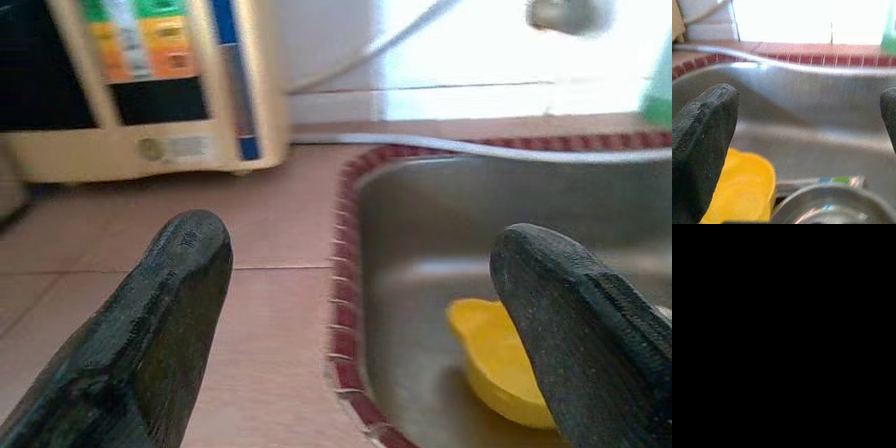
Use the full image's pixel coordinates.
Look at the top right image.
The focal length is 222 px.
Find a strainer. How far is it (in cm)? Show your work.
Location: (827, 208)
Endpoints: (780, 203), (885, 203)
Span in the image = 885 - 780 = 105 px
Physical span: about 12.9 cm
Depth = focal length * physical span / span in the image = 222 * 12.9 / 105 = 27.3 cm
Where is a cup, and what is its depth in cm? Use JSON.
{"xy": [741, 191], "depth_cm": 27.9}
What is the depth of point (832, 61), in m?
0.343
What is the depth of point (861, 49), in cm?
37.0
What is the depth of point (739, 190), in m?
0.280
